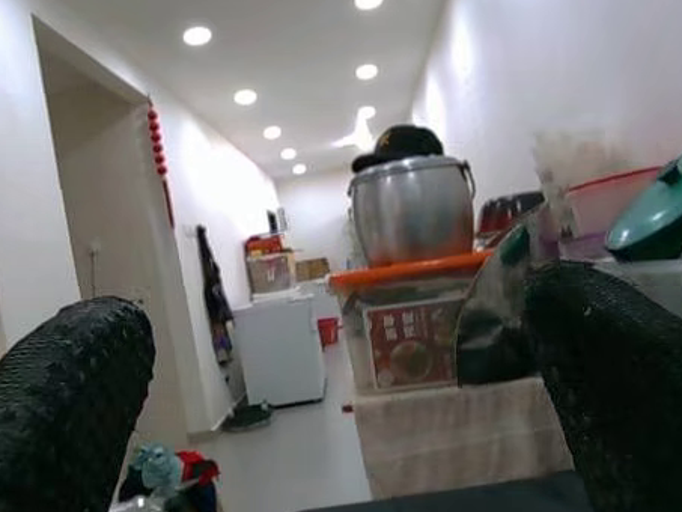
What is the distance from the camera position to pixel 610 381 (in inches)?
3.18

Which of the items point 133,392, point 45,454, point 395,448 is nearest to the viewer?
point 45,454

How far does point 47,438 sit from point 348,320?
1288mm

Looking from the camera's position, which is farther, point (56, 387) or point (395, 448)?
point (395, 448)

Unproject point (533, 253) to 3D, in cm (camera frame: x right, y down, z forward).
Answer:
(41.5, -0.4, 135.3)

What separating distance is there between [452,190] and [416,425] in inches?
20.63

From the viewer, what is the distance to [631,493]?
0.077 meters

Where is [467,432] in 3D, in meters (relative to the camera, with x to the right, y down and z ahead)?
(0.257, 0.361, 1.266)

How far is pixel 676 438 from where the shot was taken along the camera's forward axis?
2.73 inches

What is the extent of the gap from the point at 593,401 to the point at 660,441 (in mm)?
13

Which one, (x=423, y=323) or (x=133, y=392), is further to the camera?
(x=423, y=323)

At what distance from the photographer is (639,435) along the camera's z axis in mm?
75

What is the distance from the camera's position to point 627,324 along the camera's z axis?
0.080m

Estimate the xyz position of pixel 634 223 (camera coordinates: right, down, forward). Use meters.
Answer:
(0.492, -0.054, 1.062)

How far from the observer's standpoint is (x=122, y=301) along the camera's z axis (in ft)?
0.312

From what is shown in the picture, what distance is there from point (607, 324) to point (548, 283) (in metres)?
0.015

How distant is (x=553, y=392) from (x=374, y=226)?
1335mm

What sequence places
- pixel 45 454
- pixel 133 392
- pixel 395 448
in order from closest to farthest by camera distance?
pixel 45 454
pixel 133 392
pixel 395 448

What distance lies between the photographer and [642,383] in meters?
0.075

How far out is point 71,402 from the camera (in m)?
0.069

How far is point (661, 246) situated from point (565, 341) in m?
0.990

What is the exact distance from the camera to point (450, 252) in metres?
1.394
